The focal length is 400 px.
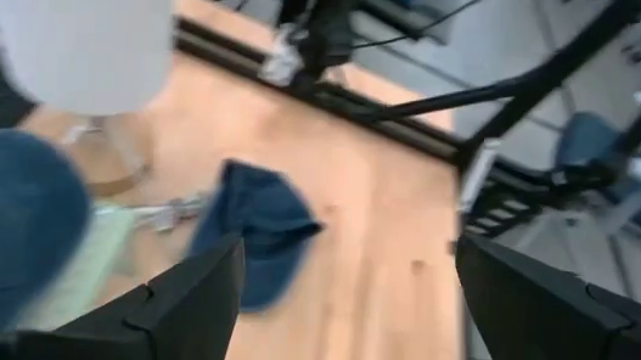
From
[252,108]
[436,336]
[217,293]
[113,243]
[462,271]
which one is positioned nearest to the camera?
[217,293]

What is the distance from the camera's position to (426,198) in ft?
2.497

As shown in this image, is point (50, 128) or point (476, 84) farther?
point (476, 84)

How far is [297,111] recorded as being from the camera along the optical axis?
0.770 m

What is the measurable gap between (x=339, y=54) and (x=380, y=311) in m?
0.434

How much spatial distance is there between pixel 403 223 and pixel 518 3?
13.219ft

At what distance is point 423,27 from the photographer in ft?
3.306

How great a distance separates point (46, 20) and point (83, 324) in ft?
1.231

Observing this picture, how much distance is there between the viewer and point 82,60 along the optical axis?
36.2 cm

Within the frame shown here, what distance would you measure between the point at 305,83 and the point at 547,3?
4.500 meters

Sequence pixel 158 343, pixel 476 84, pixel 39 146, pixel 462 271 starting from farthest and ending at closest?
pixel 476 84, pixel 39 146, pixel 462 271, pixel 158 343

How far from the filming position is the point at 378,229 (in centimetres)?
68.1

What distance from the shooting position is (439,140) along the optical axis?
2.838 feet

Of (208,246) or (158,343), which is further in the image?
(208,246)

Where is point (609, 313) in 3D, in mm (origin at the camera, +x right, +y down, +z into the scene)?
(47, 22, 64)

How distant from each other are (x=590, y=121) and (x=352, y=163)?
1586 millimetres

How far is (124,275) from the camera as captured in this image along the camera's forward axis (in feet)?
1.596

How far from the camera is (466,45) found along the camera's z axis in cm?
299.6

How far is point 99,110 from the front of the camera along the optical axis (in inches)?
15.97

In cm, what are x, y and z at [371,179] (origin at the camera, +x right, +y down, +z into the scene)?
(9.5, -0.1, 74.1)

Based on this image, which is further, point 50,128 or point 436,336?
point 436,336

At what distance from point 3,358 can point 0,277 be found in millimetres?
280

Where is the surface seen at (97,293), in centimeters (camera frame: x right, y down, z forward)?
(-19.5, 10.0, 33.9)
